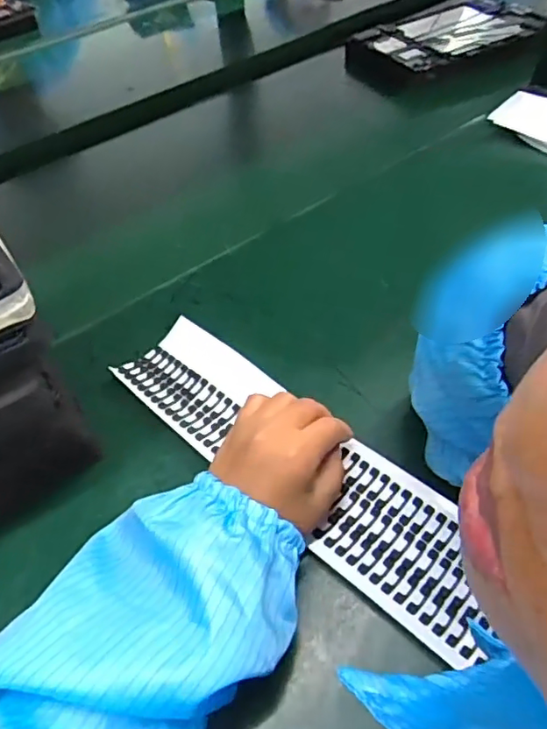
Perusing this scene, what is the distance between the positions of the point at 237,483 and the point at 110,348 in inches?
7.96

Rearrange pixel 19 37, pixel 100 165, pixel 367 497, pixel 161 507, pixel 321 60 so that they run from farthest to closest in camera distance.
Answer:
pixel 19 37 > pixel 321 60 > pixel 100 165 > pixel 367 497 > pixel 161 507

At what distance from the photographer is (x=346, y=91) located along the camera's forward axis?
725 mm

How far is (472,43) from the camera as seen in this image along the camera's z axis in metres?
0.74

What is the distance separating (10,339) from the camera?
0.27m

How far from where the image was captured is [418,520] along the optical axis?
33.7 centimetres

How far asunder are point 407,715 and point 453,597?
0.14 meters

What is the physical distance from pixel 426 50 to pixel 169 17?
551 millimetres

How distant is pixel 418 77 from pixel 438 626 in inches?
25.81

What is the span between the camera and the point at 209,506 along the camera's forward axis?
29.5 centimetres

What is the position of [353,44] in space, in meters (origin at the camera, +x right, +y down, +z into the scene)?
(0.110, -0.441, 0.783)

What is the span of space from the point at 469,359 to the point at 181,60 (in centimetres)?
112.0

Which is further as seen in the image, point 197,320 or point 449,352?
point 197,320

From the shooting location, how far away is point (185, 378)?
16.46 inches

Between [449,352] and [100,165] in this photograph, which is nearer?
[449,352]

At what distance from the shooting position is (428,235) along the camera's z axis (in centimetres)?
56.5

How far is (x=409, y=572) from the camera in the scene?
1.038ft

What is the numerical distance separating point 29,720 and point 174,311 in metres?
0.30

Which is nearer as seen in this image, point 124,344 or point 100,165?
point 124,344

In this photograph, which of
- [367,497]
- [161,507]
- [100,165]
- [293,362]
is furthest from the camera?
[100,165]

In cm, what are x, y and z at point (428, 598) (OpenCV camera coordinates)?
(8.3, 12.6, 30.6)

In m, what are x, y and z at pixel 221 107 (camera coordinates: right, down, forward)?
(-0.067, -0.331, 0.732)

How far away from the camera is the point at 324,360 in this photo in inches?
16.86
